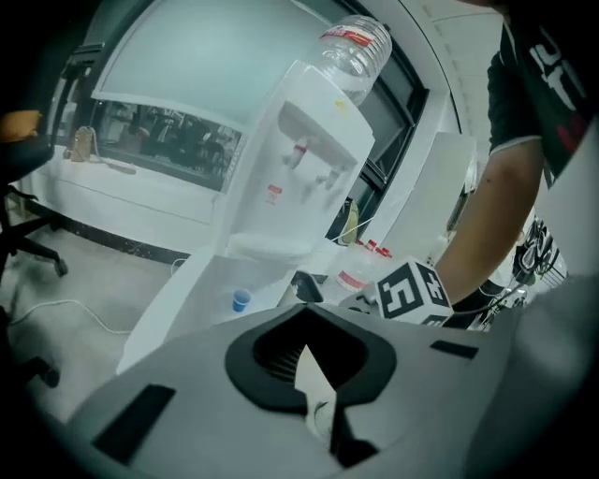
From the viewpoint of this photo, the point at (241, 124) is 27.0 in away.
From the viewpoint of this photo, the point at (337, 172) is 13.5 in away.
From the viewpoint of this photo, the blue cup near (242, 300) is 20.2 in away.
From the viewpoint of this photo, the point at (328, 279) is 42.9 in away.
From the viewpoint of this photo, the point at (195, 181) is 26.3 in away.
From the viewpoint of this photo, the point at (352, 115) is 10.3 in away.
